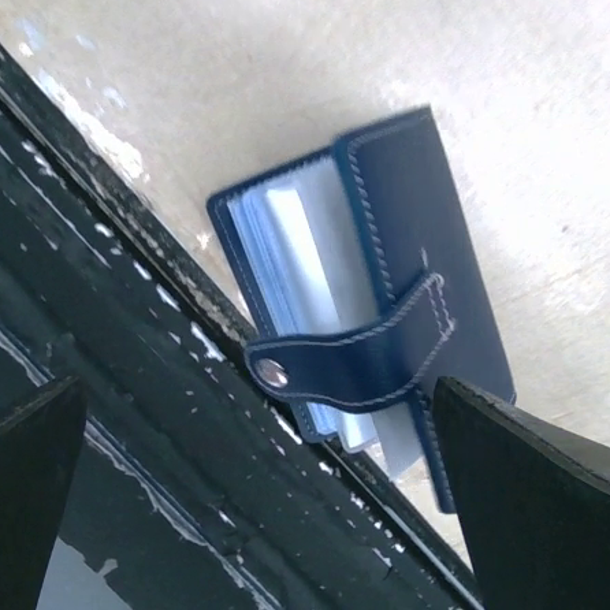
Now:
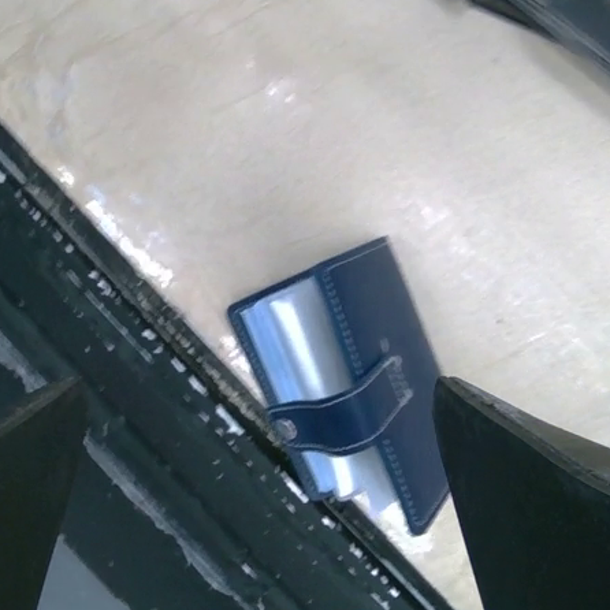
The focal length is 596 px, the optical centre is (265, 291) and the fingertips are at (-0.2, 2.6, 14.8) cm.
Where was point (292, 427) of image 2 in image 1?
[286, 370]
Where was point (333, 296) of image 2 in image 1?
[360, 185]
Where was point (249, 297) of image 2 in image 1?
[238, 184]
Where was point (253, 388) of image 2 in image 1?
[240, 302]
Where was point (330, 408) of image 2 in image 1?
[346, 347]
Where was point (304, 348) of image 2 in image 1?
[312, 258]
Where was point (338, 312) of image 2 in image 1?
[366, 209]
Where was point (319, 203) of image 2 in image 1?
[339, 55]
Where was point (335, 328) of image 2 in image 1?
[359, 233]
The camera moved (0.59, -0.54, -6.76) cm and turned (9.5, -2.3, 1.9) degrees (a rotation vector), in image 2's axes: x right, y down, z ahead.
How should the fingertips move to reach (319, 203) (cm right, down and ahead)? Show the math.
Match in image 1: (339, 55)
Lens distortion: small
Without the rotation = (339, 55) rotated by (-9.5, 2.3, -1.9) degrees = (353, 160)
Disparity in y = 160 - 203 = -43 px
Pixels from centre = 160 - 291 = -131 px
Depth = (focal length * move down - pixels from centre * move ahead) / disparity = (596 * (-0.54) - (-131) * (-6.76)) / (-43) = (-321.84 - 885.56) / (-43) = -1207.4 / (-43) = 28.1 cm
Right of the camera = (x - centre x) * depth / focal length = (319 - 265) * 28.1 / 596 = 2.5 cm
Down from the camera = (y - centre y) * depth / focal length = (203 - 291) * 28.1 / 596 = -4.1 cm
Offset = (right, down, depth) - fingertips = (2.5, -4.1, 28.1) - (-0.2, 2.6, 14.8) = (2.7, -6.7, 13.3) cm
Is that point where the fingertips would close? no
